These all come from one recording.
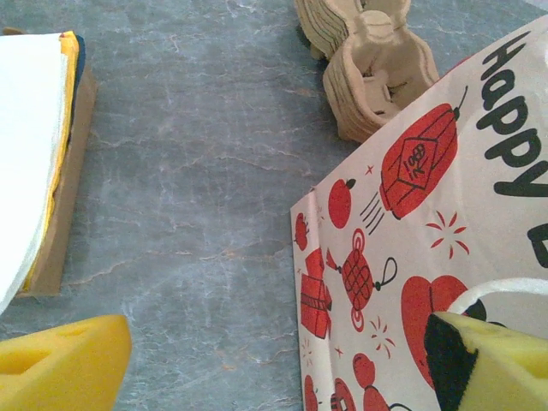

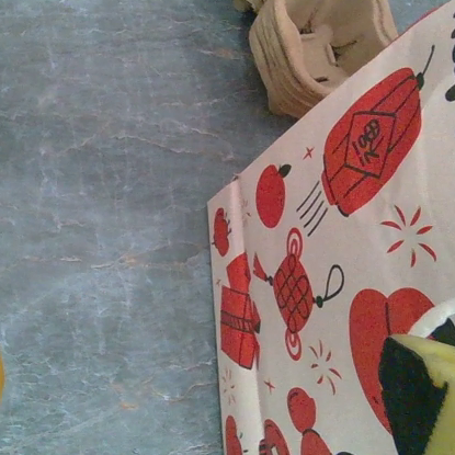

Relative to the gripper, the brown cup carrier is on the right.
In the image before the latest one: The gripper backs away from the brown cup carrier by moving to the left.
